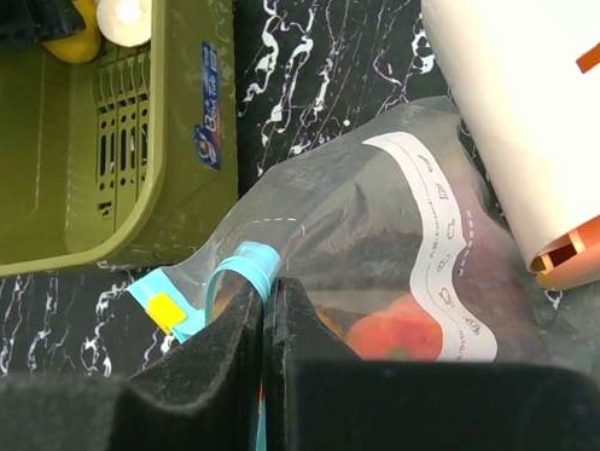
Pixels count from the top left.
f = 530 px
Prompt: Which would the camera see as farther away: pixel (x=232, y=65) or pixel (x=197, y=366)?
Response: pixel (x=232, y=65)

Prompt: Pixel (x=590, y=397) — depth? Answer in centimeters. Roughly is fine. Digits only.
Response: 3

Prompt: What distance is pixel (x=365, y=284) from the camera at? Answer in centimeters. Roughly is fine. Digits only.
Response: 19

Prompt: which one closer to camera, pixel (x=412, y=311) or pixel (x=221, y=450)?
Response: pixel (x=221, y=450)

